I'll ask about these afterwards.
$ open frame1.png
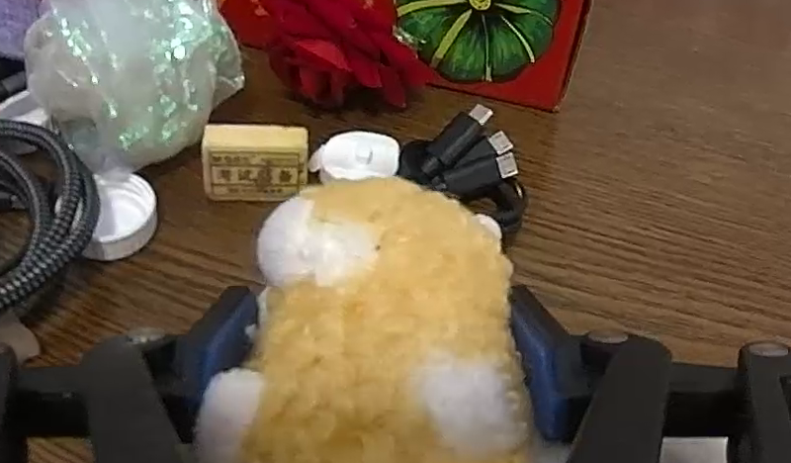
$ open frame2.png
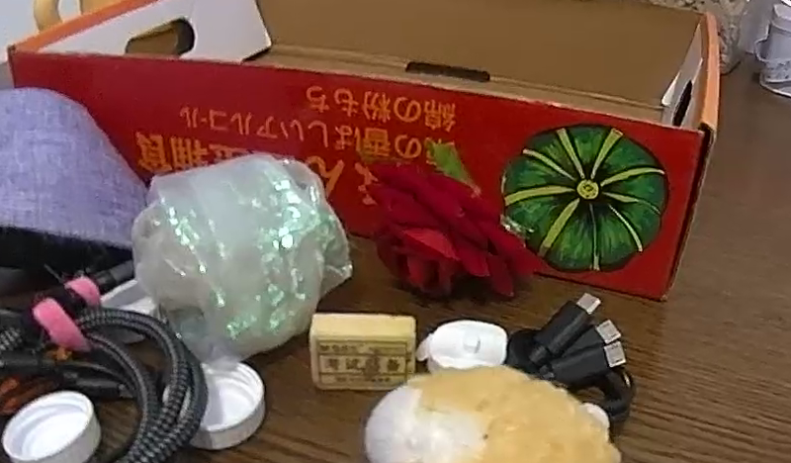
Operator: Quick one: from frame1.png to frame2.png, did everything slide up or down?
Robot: down
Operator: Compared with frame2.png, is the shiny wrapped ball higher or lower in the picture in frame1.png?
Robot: higher
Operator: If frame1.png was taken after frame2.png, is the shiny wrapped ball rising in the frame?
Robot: yes
